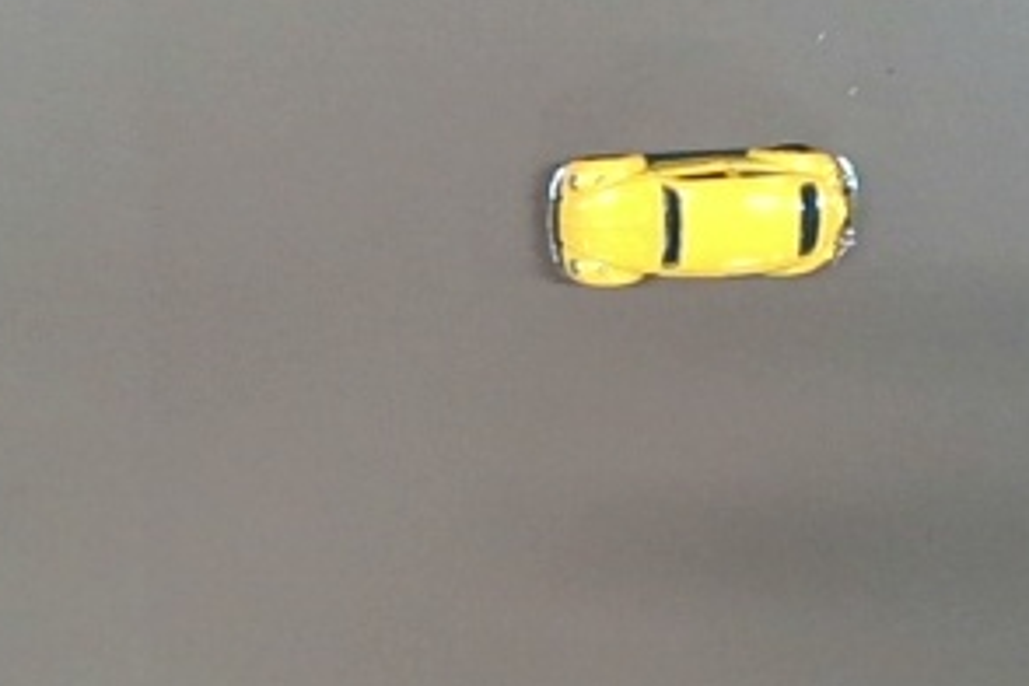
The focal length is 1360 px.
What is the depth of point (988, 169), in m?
0.51
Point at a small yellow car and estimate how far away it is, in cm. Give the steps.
Position in the image: (701, 211)
Edge pixels: (547, 223), (851, 209)
Size in pixels = √((851 − 547)² + (223 − 209)²) = 304 px
Real size ≈ 11.0 cm
Distance = focal length × real size ÷ size in pixels = 1360 × 11.0 ÷ 304 = 49.2 cm
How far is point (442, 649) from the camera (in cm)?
56.8
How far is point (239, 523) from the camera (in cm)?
55.3
